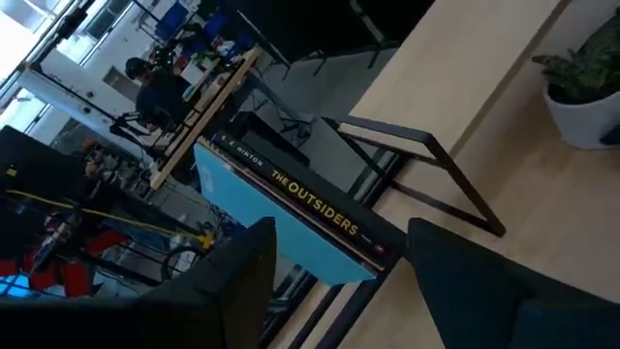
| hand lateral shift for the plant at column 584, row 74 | 26.5 cm right |
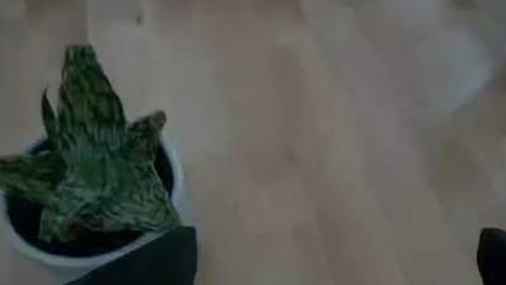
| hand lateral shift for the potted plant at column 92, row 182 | 8.7 cm left |
